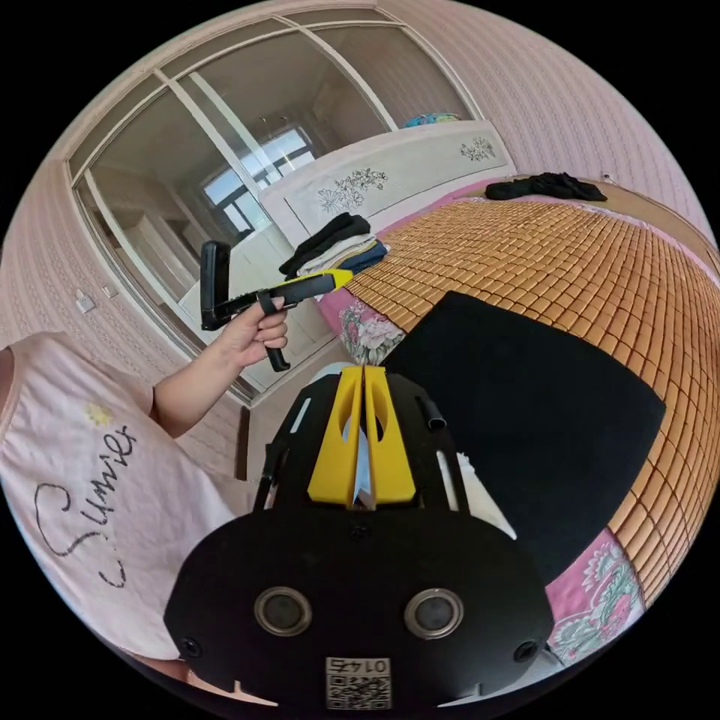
the surface at column 426, row 284 depth estimate (inches): 17.1
farther from viewpoint the surface at column 259, row 427 vs the surface at column 340, row 458: surface at column 259, row 427
measured distance the surface at column 407, row 270 to the surface at column 288, row 287 (inches): 15.2
viewer distance to the surface at column 491, row 433 (inches): 7.3
sensor-to-surface at column 288, row 287 distance (inches): 9.7
3D dist the surface at column 232, row 333 to the surface at column 340, row 458 (inches): 10.6
range to the surface at column 407, row 270 (inches): 20.6
